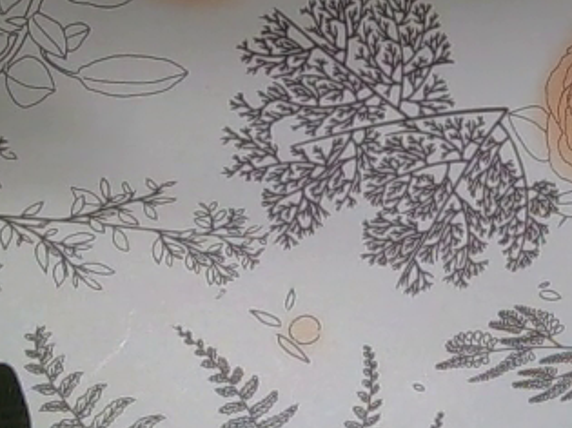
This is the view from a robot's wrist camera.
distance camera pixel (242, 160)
about 15.0 cm

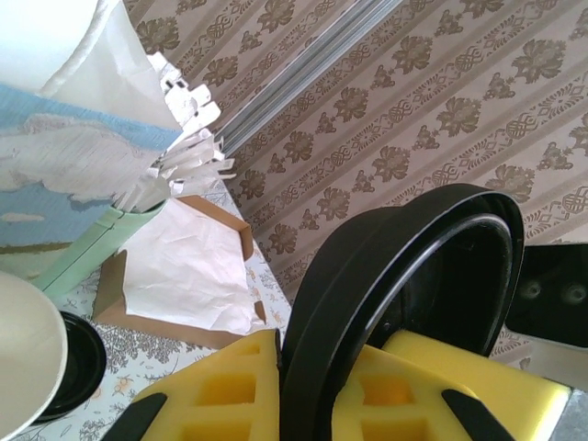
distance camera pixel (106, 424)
about 33.1 cm

